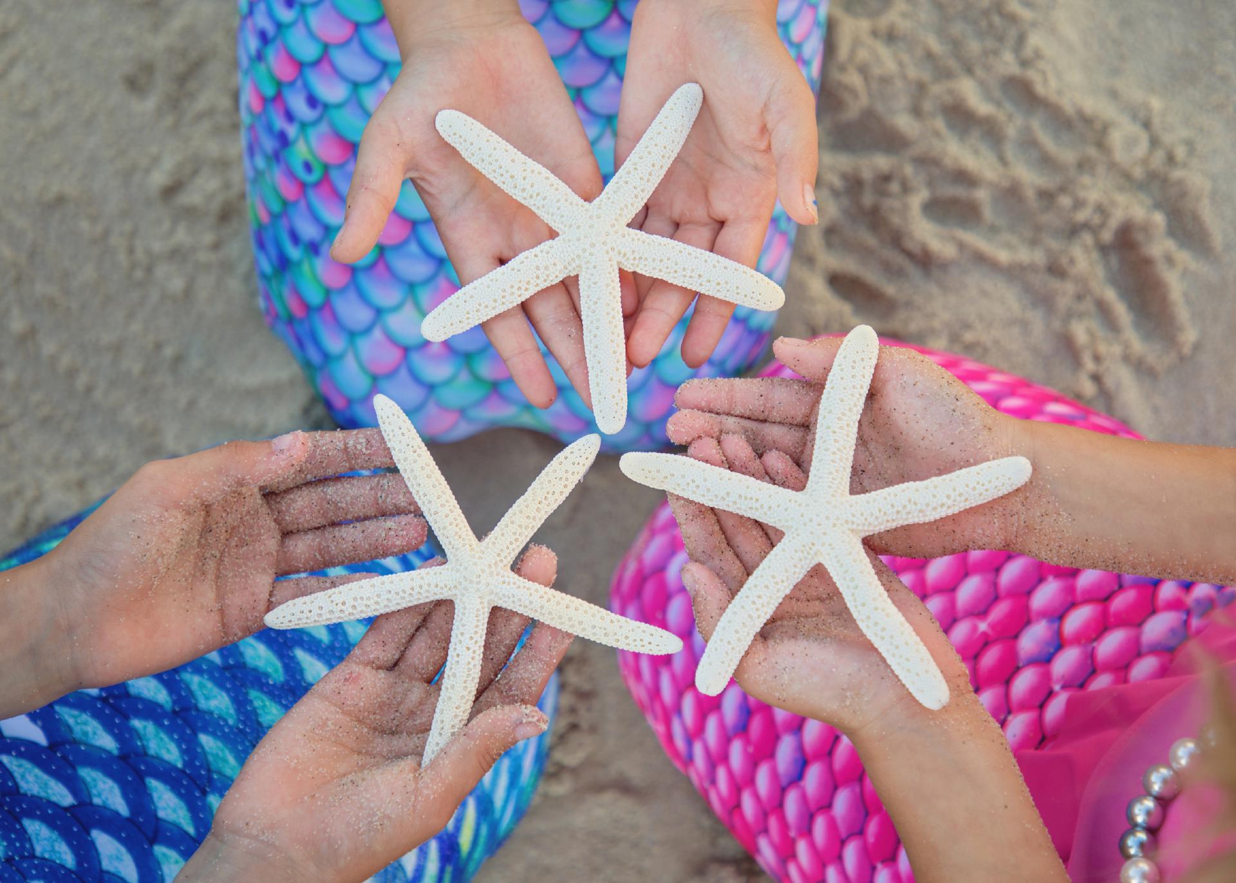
From the image, the width of the white starfish at 474,573 is estimated at 0.155m.
